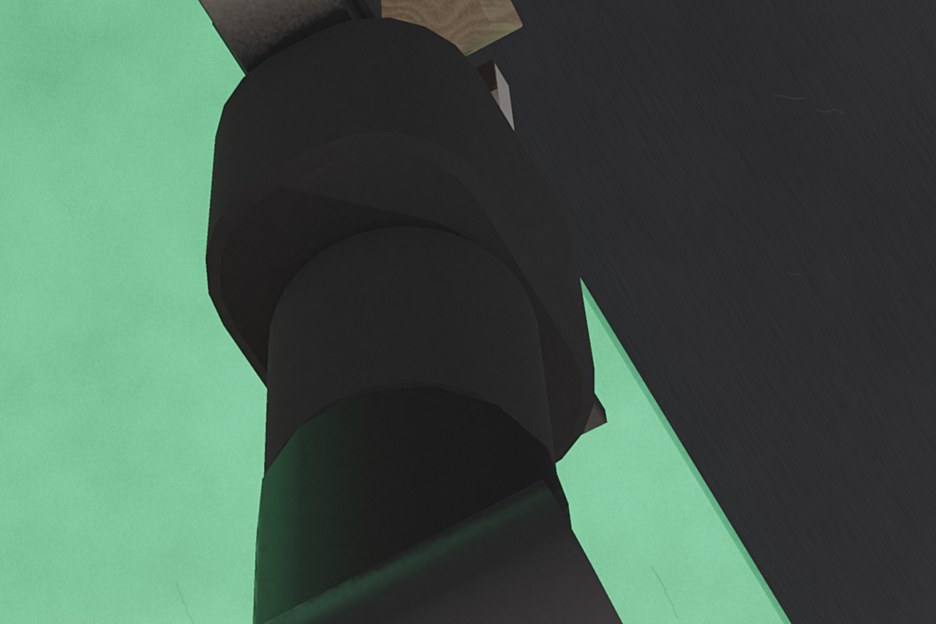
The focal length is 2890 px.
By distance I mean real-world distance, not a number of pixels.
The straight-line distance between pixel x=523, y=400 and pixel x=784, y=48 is 128 cm.
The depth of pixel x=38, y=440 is 86 cm.
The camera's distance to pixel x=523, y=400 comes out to 45 cm.
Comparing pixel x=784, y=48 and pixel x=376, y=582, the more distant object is pixel x=784, y=48.
